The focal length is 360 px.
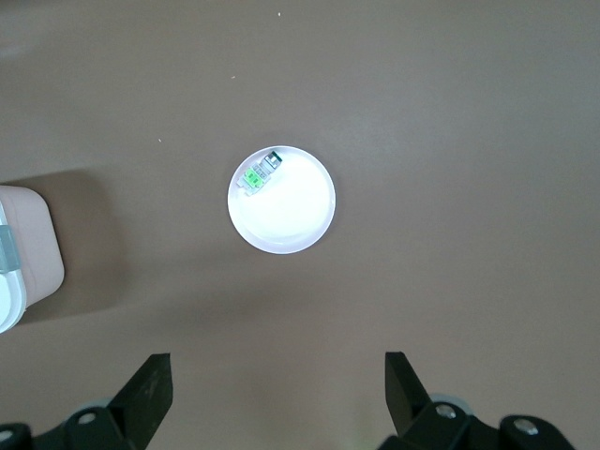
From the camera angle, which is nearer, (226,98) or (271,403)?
(226,98)

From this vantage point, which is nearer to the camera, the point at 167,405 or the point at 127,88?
the point at 167,405

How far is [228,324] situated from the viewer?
665 mm

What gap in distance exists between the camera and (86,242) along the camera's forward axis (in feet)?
2.13

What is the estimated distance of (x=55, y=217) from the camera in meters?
0.64

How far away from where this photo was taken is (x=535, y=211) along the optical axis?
63.6cm

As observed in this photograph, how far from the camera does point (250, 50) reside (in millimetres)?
609

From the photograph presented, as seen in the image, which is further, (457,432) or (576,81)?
(576,81)

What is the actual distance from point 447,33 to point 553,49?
18.0cm

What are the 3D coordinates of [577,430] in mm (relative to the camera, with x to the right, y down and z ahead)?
(522, 388, 684)

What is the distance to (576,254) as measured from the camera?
64.5cm

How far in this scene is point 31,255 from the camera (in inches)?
21.86

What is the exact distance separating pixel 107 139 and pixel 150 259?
22.3 cm

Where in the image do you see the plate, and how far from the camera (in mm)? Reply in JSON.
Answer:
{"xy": [292, 221], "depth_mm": 641}

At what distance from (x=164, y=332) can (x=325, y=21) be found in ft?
2.03

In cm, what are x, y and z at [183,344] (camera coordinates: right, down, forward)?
(-22.0, 21.9, 67.0)

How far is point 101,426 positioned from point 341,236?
561 mm

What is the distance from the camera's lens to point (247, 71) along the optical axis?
2.010 ft
